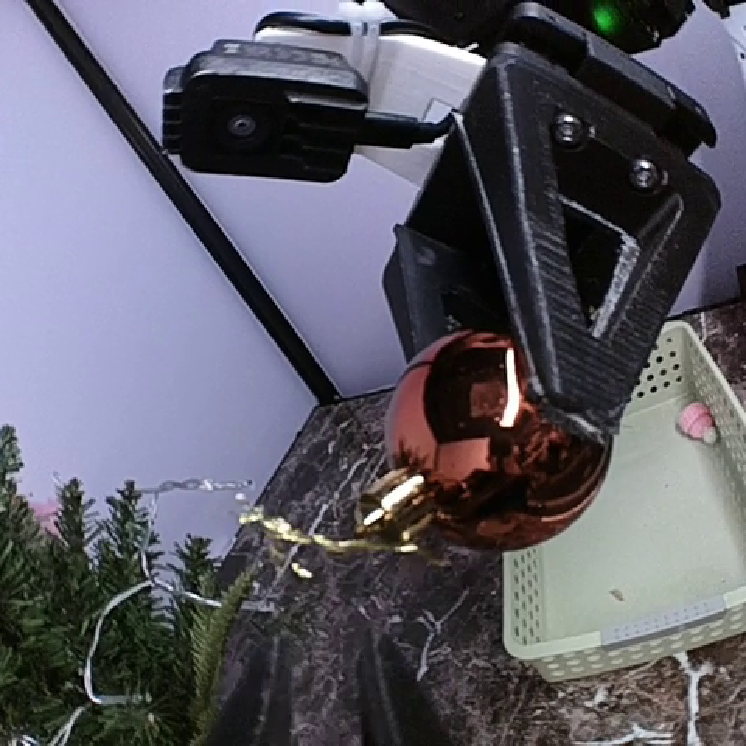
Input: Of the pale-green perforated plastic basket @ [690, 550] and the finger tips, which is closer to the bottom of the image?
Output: The finger tips are nearer the bottom of the image than the pale-green perforated plastic basket @ [690, 550].
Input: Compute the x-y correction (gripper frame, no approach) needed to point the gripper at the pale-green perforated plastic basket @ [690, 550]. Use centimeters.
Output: It's 29.5 cm to the right and 17.5 cm down in the gripper's frame.
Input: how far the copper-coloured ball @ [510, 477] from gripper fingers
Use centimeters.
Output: 4.9 cm in a straight line.
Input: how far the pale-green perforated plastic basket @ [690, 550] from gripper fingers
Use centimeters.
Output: 39.1 cm in a straight line.
